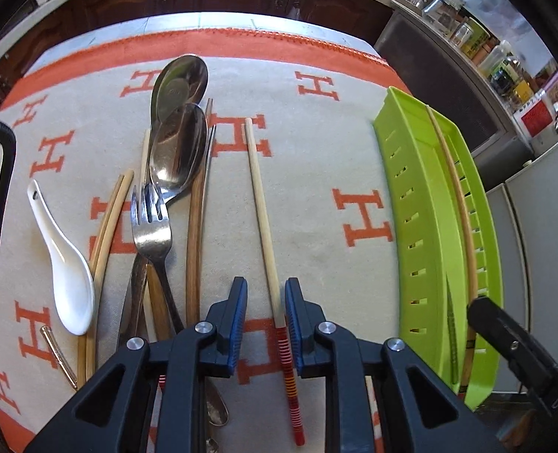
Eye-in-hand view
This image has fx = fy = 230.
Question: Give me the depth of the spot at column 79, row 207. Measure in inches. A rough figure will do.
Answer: approx. 4 in

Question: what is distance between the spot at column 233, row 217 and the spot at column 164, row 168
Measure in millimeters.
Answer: approx. 54 mm

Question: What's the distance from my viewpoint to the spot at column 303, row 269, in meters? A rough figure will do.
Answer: approx. 0.14 m

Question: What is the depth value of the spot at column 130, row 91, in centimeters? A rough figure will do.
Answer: approx. 15 cm

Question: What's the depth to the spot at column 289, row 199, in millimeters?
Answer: approx. 155 mm

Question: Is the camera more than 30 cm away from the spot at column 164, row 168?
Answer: nope

